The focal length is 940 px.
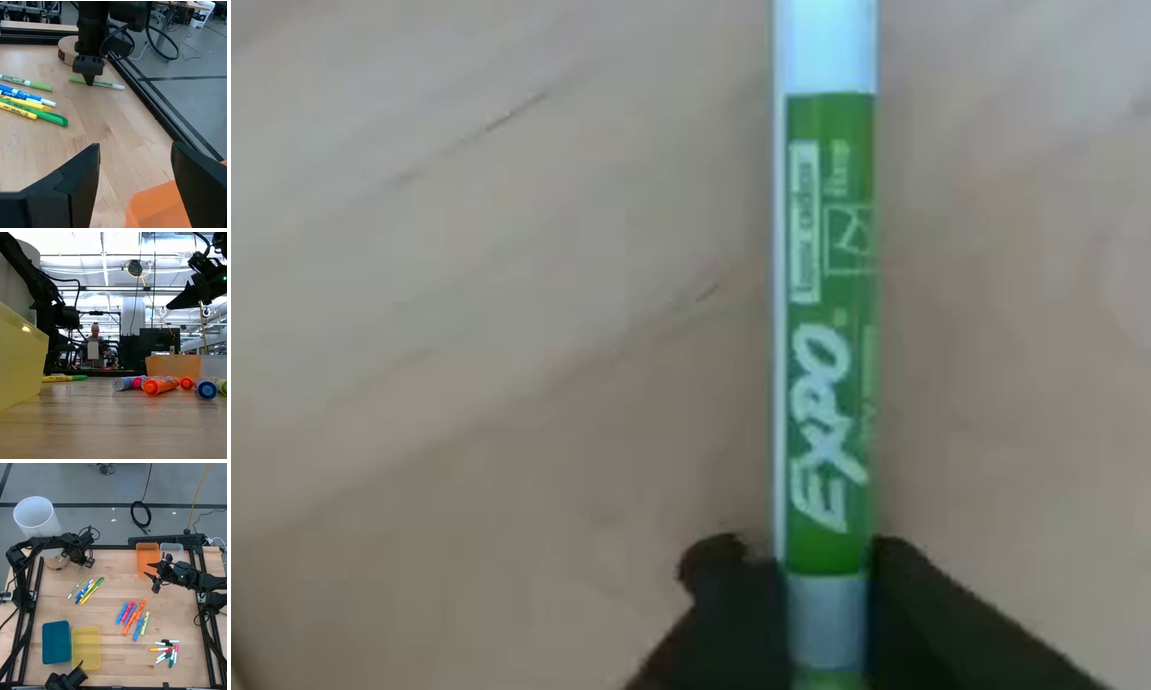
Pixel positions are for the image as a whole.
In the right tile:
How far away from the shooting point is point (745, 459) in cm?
10.2

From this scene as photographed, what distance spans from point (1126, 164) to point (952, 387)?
1.09 inches

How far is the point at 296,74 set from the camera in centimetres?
9.4

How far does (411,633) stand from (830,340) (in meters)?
0.06

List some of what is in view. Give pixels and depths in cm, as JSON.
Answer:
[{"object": "green label", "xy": [827, 320], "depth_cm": 9.1}]

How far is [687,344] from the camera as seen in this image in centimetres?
9.9

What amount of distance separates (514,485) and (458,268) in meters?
0.02

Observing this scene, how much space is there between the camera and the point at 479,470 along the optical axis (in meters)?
0.10

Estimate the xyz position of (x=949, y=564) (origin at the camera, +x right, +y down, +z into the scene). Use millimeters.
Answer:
(29, 25, 103)

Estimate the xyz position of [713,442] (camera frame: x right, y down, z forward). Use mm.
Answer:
(3, 11, 101)

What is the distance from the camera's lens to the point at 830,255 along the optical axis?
90 millimetres

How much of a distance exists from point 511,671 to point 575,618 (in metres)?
0.01

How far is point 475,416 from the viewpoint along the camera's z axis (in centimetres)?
10.2

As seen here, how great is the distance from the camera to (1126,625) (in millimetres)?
104

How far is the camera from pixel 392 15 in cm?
9.2
